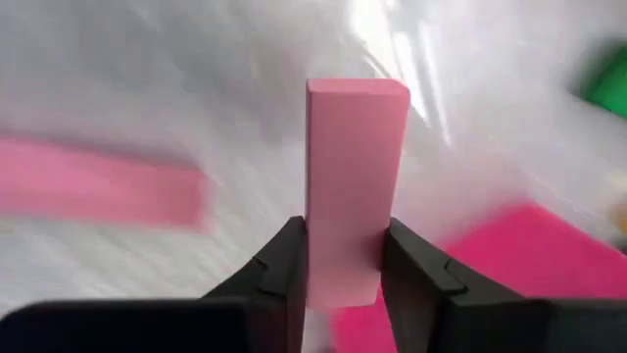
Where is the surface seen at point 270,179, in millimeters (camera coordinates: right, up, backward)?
(-20, -2, -149)

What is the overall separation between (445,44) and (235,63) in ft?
0.280

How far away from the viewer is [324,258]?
9.3 cm

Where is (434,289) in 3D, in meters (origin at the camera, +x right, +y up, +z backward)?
(0.024, -0.023, -0.063)

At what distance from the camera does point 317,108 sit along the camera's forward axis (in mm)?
71

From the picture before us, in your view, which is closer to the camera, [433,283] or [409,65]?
[433,283]

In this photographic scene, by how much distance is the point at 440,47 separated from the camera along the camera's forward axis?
0.430ft

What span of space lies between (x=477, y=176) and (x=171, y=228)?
0.168 meters

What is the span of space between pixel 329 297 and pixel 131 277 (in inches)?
4.71

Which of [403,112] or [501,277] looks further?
[501,277]

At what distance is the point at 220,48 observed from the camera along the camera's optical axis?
0.364 ft

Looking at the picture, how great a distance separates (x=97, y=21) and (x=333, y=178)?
0.292ft

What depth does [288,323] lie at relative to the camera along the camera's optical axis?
0.064m

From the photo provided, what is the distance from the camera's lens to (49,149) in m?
0.110

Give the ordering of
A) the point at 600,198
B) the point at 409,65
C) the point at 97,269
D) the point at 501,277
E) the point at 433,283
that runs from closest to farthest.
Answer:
the point at 433,283
the point at 409,65
the point at 97,269
the point at 501,277
the point at 600,198

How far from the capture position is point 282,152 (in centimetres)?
14.2

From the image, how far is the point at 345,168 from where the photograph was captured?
79 millimetres

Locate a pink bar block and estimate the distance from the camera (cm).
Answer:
(357, 147), 7.6 cm
